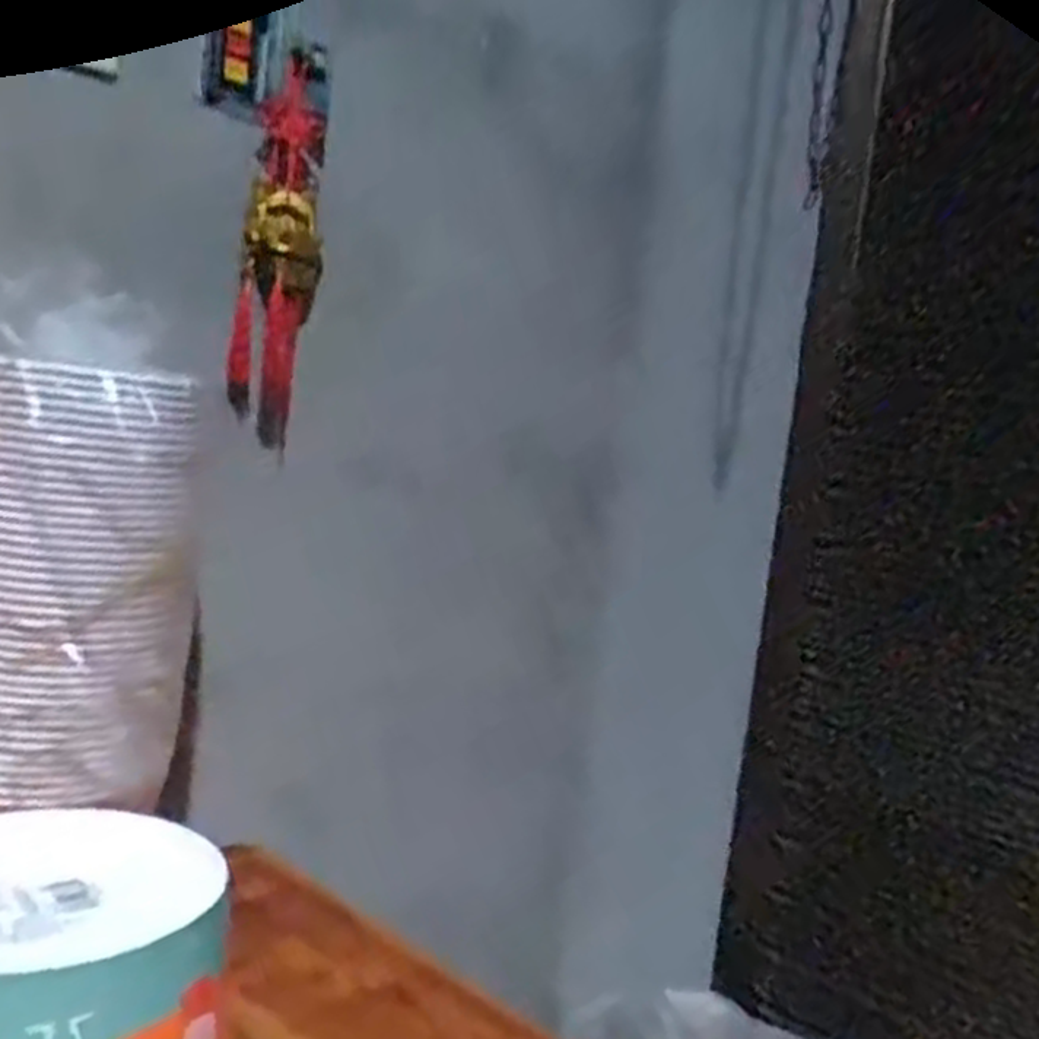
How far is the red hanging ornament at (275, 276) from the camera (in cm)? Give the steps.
Edges: (307, 45), (259, 442)
Actual size ≈ 36.6 cm
Size in the image = sqrt((307 - 259)^2 + (442 - 45)^2) = 400 px
Focal length ≈ 1090 px
Depth = focal length * actual size / size in the image = 1090 * 36.6 / 400 = 99.7 cm
